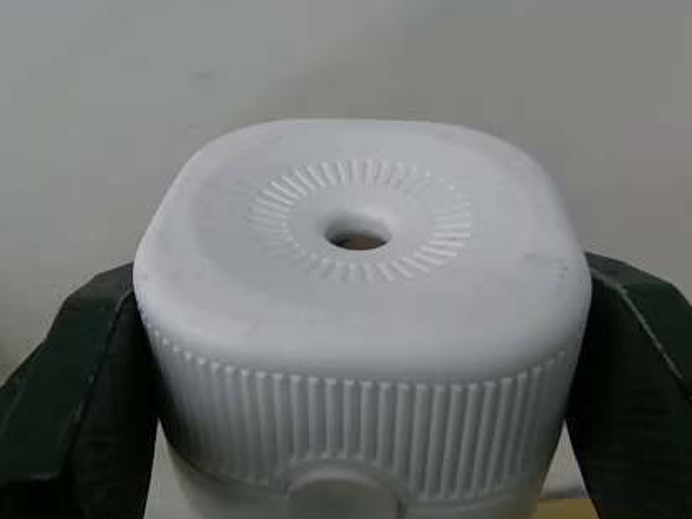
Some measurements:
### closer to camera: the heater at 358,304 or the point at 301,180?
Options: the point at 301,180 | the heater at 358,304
the heater at 358,304

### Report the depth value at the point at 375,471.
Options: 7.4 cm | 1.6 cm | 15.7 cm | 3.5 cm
7.4 cm

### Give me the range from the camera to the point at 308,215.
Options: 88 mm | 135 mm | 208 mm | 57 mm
88 mm

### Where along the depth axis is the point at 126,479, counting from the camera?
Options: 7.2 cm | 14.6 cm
7.2 cm

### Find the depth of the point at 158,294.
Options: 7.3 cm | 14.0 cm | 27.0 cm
7.3 cm

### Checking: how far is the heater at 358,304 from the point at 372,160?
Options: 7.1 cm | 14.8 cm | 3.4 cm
3.4 cm

